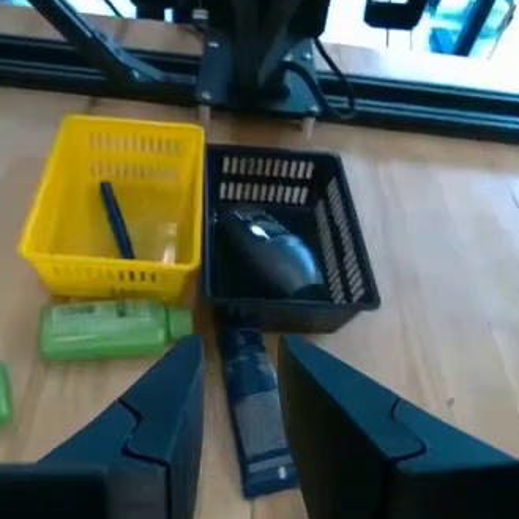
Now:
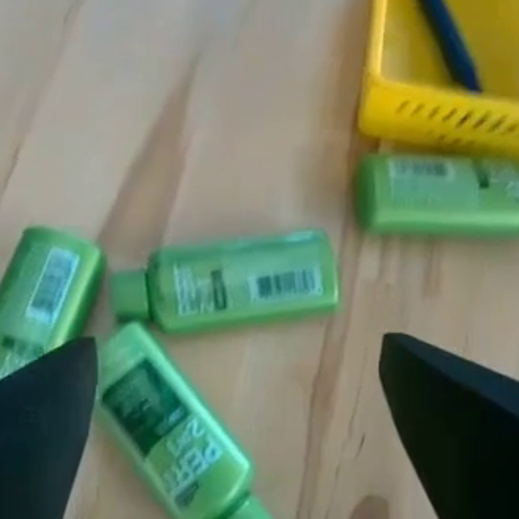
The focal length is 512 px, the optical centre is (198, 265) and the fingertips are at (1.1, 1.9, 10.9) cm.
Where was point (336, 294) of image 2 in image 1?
[5, 404]
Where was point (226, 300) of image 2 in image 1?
out of view
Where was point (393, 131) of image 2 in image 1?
[66, 288]
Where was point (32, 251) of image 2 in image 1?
out of view
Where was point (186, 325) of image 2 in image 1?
out of view
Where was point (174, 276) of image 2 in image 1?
out of view
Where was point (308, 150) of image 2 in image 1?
[17, 311]
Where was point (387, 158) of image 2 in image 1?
[54, 306]
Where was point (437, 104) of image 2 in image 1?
[75, 265]
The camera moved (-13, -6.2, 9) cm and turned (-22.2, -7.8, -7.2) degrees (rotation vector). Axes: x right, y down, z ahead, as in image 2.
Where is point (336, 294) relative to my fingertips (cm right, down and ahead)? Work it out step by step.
In image 1: (5, 404)
Lens distortion: small
Without the rotation = (5, 404) rotated by (22.2, 7.8, 7.2) degrees = (82, 181)
Parallax in x = 82 − 336 = -254 px
Pixels from centre = 82 − 198 = -116 px
Depth = (focal length × move right − pixels from centre × move ahead) ÷ parallax = (512 × (-13) − (-116) × 9) ÷ (-254) = (-6656 − (-1044)) ÷ (-254) = -5612 ÷ (-254) = 22.1 cm
Right of the camera = (x − centre x) × depth ÷ focal length = (336 − 198) × 22.1 ÷ 512 = 6.0 cm
Down from the camera = (y − centre y) × depth ÷ focal length = (294 − 265) × 22.1 ÷ 512 = 1.3 cm
From the fingertips = (right, down, depth) − fingertips = (6.0, 1.3, 22.1) − (1.1, 1.9, 10.9) = (4.9, -0.6, 11.2) cm
Between the fingers? no
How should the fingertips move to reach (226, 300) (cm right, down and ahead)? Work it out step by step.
In image 1: out of view, so can't triangulate
Depth by eye ≈ 21.3 cm
Right of the camera = (x − centre x) × depth ÷ focal length = (226 − 198) × 21.3 ÷ 512 = 1.2 cm
Down from the camera = (y − centre y) × depth ÷ focal length = (300 − 265) × 21.3 ÷ 512 = 1.5 cm
From the fingertips = (right, down, depth) − fingertips = (1.2, 1.5, 21.3) − (1.1, 1.9, 10.9) = (0.1, -0.4, 10.4) cm
Between the fingers? no
